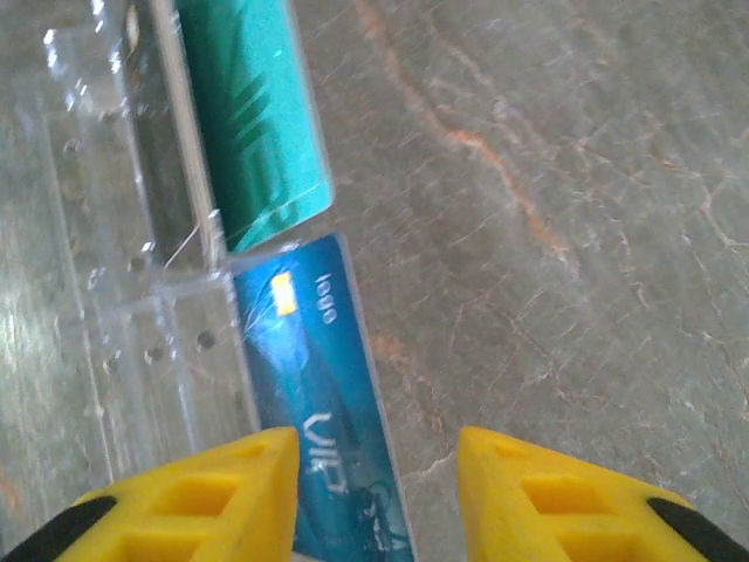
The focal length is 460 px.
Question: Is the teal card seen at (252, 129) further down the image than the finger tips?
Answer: no

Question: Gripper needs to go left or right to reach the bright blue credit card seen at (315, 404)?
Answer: left

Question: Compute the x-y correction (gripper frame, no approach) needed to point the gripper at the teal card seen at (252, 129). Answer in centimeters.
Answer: 3.6 cm left; 5.4 cm up

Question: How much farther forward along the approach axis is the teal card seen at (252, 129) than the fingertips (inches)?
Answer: 2.5 in

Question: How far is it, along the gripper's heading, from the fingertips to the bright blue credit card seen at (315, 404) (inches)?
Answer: 1.0 in

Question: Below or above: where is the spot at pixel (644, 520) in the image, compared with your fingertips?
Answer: below

